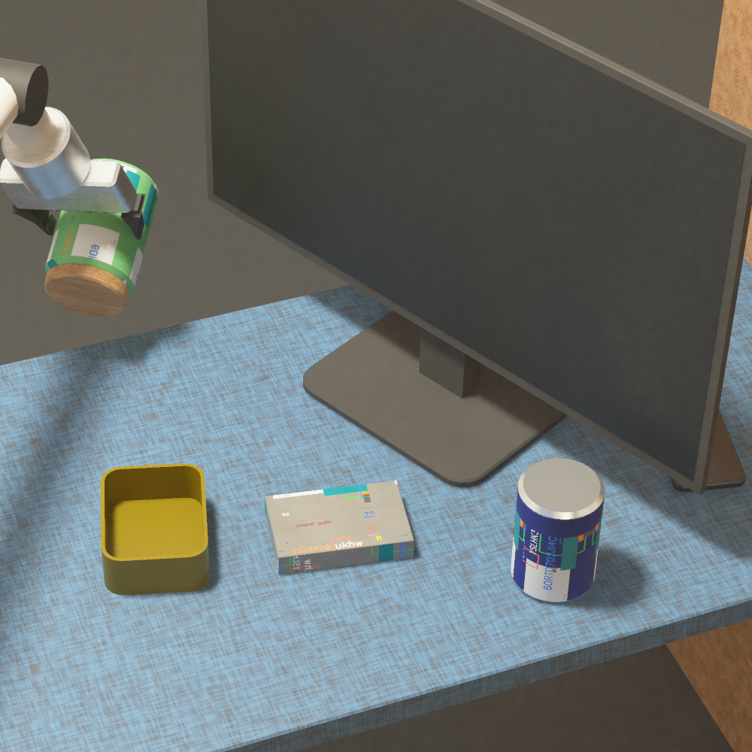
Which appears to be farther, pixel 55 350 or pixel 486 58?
pixel 55 350

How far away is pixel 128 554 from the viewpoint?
79.02 inches

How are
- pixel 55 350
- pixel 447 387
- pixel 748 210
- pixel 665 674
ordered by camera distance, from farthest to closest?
1. pixel 55 350
2. pixel 665 674
3. pixel 447 387
4. pixel 748 210

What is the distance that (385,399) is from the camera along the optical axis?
2156mm

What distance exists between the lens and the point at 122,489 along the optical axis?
80.62 inches

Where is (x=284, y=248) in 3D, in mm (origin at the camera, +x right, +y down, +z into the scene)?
(-135, -188, 3356)

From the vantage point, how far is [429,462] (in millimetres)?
2093

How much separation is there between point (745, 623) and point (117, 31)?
1716 millimetres

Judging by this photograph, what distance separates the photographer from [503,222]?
1974 millimetres

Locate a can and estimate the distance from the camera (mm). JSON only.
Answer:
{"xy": [556, 529], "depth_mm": 1914}

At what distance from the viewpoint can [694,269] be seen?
183.7 centimetres

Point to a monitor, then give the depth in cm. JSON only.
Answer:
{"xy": [487, 223], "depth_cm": 198.9}

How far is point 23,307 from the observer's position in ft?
10.64

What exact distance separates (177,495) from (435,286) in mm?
303

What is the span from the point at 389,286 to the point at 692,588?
40.4 centimetres

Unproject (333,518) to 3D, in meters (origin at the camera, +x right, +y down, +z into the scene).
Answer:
(-0.038, 0.126, 2.018)

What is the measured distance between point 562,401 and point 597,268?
0.17 metres

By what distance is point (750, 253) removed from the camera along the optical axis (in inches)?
91.75

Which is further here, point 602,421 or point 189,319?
point 189,319
